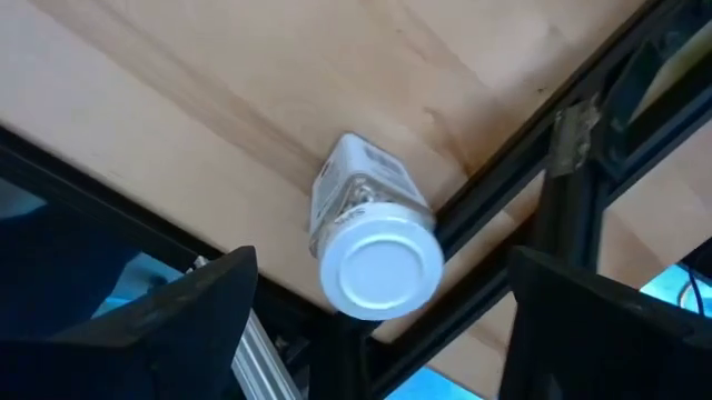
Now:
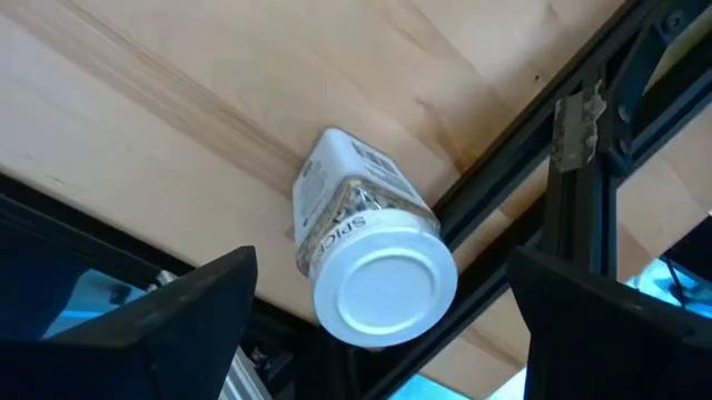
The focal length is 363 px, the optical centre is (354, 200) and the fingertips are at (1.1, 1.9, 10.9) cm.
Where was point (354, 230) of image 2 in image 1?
[354, 218]
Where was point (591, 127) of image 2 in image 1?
[584, 135]
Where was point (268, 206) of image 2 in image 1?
[290, 201]
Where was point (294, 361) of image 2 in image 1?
[310, 346]
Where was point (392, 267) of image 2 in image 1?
[385, 250]
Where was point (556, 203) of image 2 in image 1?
[546, 206]
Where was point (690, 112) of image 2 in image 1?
[690, 126]
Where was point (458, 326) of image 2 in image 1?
[465, 321]
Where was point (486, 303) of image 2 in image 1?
[490, 303]
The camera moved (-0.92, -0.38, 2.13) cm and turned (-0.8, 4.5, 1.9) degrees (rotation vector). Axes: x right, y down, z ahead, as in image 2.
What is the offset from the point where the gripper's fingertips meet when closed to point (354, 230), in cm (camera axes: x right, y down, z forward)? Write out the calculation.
Match in image 1: (354, 218)
Lens distortion: small
With the camera's turn undone = (354, 218) rotated by (0.8, -4.5, -1.9) degrees = (326, 213)
Disparity in x = 326 - 354 = -28 px
Pixels from centre = 326 - 354 = -28 px
Depth = (focal length * move right - pixels from centre * move ahead) / disparity = (363 * (-0.92) - (-28) * 2.13) / (-28) = (-333.96 - (-59.64)) / (-28) = -274.32 / (-28) = 9.8 cm
Right of the camera = (x - centre x) * depth / focal length = (354 - 354) * 9.8 / 363 = 0.0 cm
Down from the camera = (y - centre y) * depth / focal length = (230 - 200) * 9.8 / 363 = 0.8 cm
Offset = (right, down, depth) - fingertips = (0.0, 0.8, 9.8) - (1.1, 1.9, 10.9) = (-1.1, -1.1, -1.1) cm
Would the fingertips close on that exact spot? maybe
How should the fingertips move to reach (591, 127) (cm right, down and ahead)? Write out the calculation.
Match in image 1: (584, 135)
Lens distortion: small
With the camera's turn undone = (584, 135) rotated by (0.8, -4.5, -1.9) degrees = (544, 126)
Disparity in x = 544 - 591 = -47 px
Pixels from centre = 544 - 354 = 190 px
Depth = (focal length * move right - pixels from centre * move ahead) / disparity = (363 * (-0.92) - 190 * 2.13) / (-47) = (-333.96 - 404.7) / (-47) = -738.66 / (-47) = 15.7 cm
Right of the camera: about 10.4 cm
Down from the camera: about -3.2 cm
Offset = (right, down, depth) - fingertips = (10.4, -3.2, 15.7) - (1.1, 1.9, 10.9) = (9.3, -5.1, 4.8) cm
Would the fingertips close on that exact spot? no
